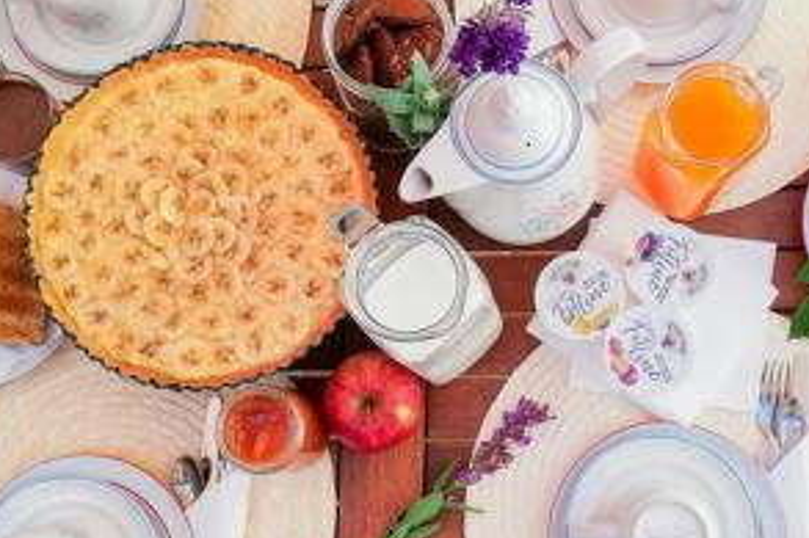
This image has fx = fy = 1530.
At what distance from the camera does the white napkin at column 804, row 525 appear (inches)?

It's roughly 49.3 in from the lens.

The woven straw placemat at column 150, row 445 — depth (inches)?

Looks like 50.6 in.

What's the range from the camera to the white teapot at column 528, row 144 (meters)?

It's roughly 1.132 m from the lens.

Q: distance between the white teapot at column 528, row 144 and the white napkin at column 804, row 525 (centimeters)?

39.4 cm or so.

